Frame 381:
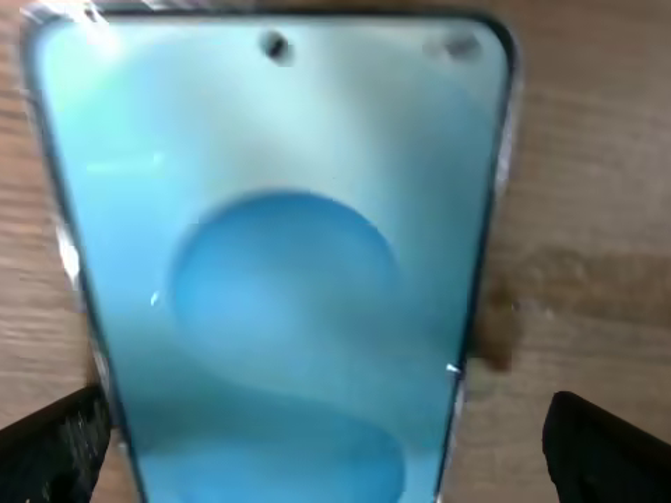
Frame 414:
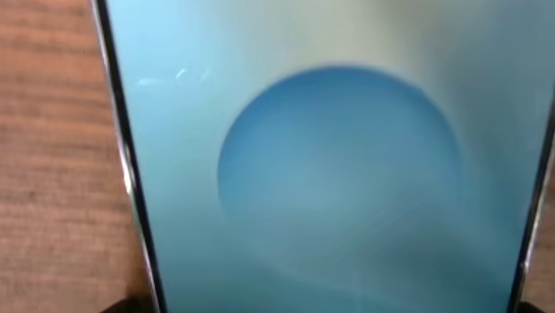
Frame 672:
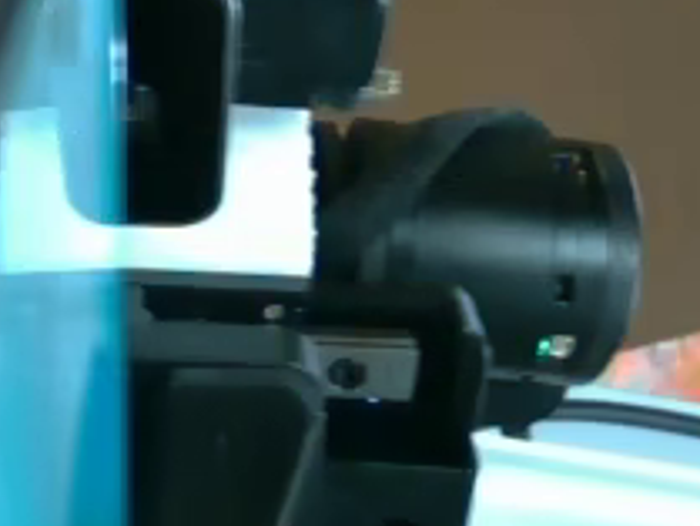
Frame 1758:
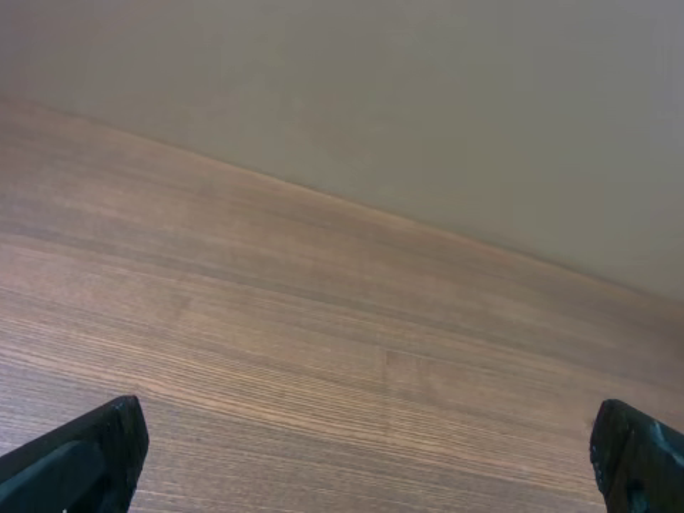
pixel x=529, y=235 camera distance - 639 millimetres
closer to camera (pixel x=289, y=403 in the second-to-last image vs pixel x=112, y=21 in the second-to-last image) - pixel x=112, y=21 in the second-to-last image
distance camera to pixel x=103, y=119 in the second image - 83 millimetres
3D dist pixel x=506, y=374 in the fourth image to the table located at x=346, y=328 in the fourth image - 151 millimetres
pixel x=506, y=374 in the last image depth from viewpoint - 406 millimetres
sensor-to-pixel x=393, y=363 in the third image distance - 164 millimetres
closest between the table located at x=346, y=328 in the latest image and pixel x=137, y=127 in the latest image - the table located at x=346, y=328 in the latest image
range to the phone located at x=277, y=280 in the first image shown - 82 millimetres
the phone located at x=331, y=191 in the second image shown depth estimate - 81 millimetres
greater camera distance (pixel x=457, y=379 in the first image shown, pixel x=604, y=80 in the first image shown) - pixel x=457, y=379 in the first image shown
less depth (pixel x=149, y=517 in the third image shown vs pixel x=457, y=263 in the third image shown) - pixel x=149, y=517 in the third image shown
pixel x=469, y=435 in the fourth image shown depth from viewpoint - 333 millimetres
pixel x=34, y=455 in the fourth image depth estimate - 70 millimetres
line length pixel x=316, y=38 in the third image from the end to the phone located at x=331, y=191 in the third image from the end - 27 millimetres
